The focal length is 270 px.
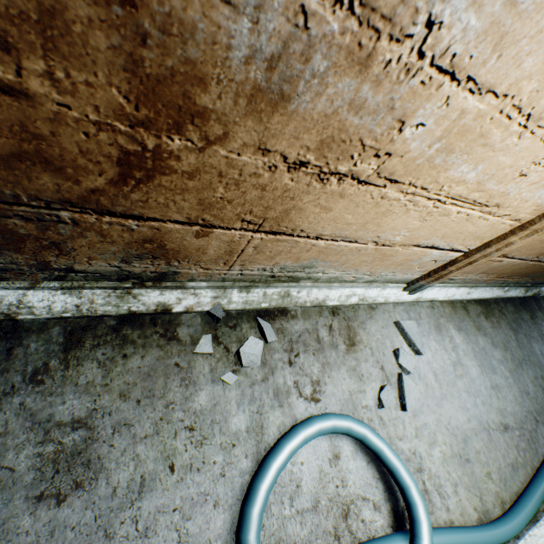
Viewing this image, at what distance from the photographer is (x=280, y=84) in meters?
0.55

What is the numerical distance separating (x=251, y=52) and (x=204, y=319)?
1163 mm

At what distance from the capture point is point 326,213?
1002mm

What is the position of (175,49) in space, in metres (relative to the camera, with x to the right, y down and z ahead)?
(-0.16, -0.38, 0.46)

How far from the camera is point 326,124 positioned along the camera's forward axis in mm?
659

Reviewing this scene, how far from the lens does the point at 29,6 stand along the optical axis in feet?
1.26

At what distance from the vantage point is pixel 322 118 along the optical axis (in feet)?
2.10

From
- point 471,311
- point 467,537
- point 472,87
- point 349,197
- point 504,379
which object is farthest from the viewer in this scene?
point 471,311

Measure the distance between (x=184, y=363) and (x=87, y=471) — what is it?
1.58 ft

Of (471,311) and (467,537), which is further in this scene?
(471,311)

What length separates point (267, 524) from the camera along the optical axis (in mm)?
1125

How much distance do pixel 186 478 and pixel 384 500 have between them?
1030 mm

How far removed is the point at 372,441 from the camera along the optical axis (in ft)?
4.52

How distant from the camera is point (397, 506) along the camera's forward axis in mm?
1408

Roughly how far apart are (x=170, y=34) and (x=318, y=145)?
1.30 feet

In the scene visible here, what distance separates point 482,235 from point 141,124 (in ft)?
5.65

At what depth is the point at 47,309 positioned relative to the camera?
108 cm

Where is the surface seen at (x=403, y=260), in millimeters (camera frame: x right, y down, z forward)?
(773, -68, 1602)

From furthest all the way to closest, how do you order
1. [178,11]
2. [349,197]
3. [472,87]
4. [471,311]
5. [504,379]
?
[471,311]
[504,379]
[349,197]
[472,87]
[178,11]

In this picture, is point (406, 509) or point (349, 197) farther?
point (406, 509)

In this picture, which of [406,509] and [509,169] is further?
[406,509]

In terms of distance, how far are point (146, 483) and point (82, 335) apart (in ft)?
2.07

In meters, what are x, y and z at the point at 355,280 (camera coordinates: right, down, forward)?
(0.54, 0.05, 1.75)
